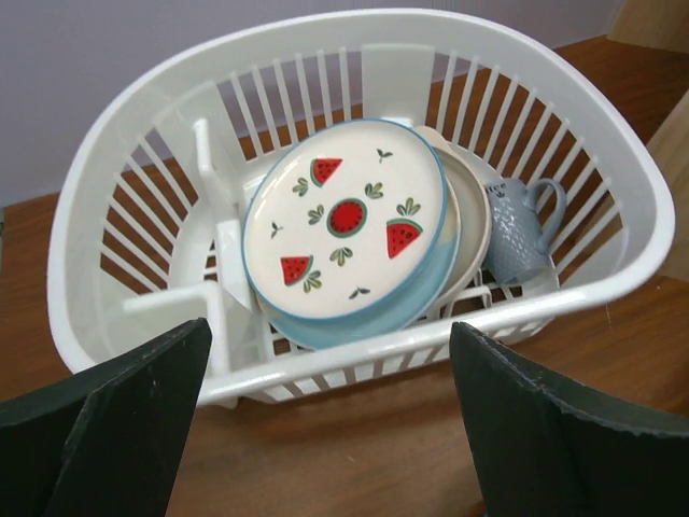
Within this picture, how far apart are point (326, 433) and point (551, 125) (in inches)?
17.56

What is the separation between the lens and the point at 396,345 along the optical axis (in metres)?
0.233

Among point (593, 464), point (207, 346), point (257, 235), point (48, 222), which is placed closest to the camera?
point (593, 464)

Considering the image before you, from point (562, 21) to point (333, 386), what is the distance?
574 mm

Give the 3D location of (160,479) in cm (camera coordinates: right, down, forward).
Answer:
(-5.0, 5.8, 11.0)

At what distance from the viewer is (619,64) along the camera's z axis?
22.69 inches

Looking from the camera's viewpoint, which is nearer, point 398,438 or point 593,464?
point 593,464

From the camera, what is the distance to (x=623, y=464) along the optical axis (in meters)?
0.056

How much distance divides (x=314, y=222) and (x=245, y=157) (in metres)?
0.147

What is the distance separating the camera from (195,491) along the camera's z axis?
1.110 ft

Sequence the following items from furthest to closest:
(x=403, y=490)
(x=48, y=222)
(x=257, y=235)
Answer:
1. (x=48, y=222)
2. (x=257, y=235)
3. (x=403, y=490)

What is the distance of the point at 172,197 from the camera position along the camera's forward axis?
0.462m

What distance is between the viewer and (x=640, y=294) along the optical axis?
40.8cm

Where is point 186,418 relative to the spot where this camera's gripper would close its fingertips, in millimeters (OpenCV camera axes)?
(-42, 23, -21)

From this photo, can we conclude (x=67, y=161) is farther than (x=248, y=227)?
Yes

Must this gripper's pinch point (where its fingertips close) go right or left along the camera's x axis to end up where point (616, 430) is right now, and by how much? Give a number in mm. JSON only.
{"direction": "right", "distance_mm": 46}

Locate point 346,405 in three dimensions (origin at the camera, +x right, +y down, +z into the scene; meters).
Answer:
(-0.005, 0.126, 0.367)

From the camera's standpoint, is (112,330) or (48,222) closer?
(112,330)

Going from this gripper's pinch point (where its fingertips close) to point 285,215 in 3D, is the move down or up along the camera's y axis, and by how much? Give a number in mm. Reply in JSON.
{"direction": "up", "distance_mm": 70}

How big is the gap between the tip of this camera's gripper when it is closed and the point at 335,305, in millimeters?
202

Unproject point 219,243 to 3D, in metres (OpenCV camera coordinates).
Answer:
(-0.129, -0.018, 0.409)

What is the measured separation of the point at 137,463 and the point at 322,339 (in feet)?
0.818

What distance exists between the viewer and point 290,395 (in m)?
0.355

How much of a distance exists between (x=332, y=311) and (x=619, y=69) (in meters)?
0.540

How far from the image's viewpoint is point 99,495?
0.272ft

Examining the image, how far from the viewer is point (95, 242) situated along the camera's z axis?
0.311 meters

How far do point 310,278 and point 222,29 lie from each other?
28.0cm
